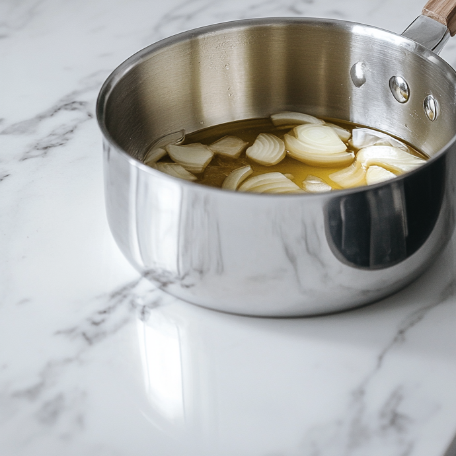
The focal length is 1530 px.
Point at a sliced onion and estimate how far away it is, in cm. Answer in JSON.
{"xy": [315, 154], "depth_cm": 75.7}
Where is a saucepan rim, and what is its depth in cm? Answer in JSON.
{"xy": [250, 24], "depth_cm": 78.7}
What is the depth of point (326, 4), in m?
0.957
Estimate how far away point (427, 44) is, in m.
0.761
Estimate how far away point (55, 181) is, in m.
0.778
